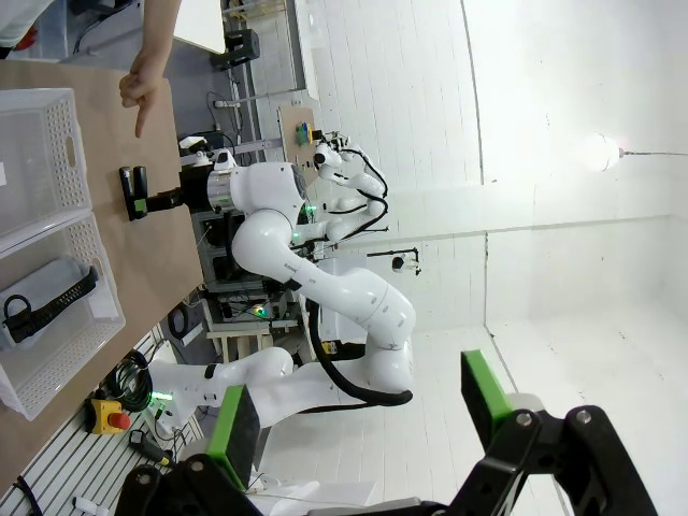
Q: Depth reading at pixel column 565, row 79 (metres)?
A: 2.99
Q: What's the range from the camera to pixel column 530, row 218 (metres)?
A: 3.53
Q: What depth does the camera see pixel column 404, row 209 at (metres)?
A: 3.73
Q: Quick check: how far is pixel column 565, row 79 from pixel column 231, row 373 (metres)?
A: 3.81
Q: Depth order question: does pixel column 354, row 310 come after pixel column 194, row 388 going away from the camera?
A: no
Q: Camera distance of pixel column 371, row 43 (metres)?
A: 3.23
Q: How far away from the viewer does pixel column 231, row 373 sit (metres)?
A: 0.94
